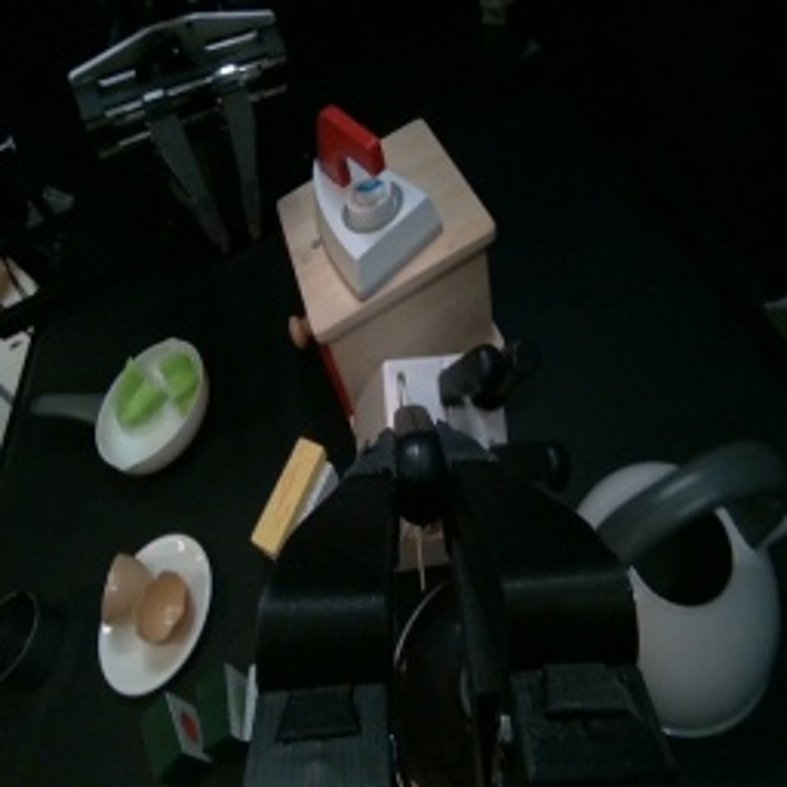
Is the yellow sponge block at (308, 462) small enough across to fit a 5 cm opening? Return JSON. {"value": true}
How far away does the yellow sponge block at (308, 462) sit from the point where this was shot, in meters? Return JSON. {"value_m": 0.394}
